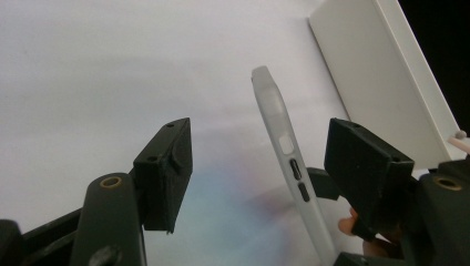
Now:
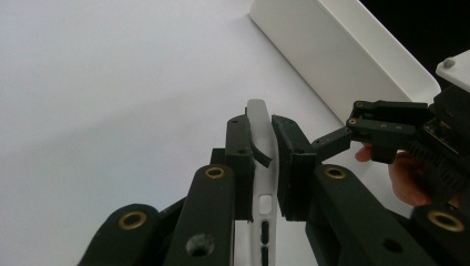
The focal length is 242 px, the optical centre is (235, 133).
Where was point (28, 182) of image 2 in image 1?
[68, 95]
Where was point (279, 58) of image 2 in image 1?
[324, 70]
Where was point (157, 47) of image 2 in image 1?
[222, 14]
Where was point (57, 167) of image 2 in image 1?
[100, 92]
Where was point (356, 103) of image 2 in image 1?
moved
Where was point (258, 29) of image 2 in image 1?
[312, 36]
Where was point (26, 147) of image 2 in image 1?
[75, 60]
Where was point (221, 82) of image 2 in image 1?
[269, 71]
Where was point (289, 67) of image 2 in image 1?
[330, 81]
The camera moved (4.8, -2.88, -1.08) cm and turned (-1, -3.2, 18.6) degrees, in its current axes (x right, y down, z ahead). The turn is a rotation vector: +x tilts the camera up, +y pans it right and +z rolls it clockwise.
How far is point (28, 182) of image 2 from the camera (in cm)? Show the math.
In image 1: (68, 95)
Lens distortion: small
With the camera's turn undone = (68, 95) rotated by (1, 3.2, -18.6) degrees = (83, 143)
Shift in x = 83 − 28 = 55 px
Pixels from centre = 83 − 235 = -152 px
Depth = (focal length × move right − pixels from centre × move ahead) ÷ shift = (242 × 4.8 − (-152) × (-1.08)) ÷ 55 = (1161.6 − 164.16) ÷ 55 = 997.44 ÷ 55 = 18.1 cm
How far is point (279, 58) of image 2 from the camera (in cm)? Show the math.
In image 1: (324, 70)
Lens distortion: small
With the camera's turn undone = (324, 70) rotated by (1, 3.2, -18.6) degrees = (314, 36)
Shift in x = 314 − 279 = 35 px
Pixels from centre = 314 − 235 = 79 px
Depth = (focal length × move right − pixels from centre × move ahead) ÷ shift = (242 × 4.8 − 79 × (-1.08)) ÷ 35 = (1161.6 − (-85.32)) ÷ 35 = 1246.92 ÷ 35 = 35.6 cm
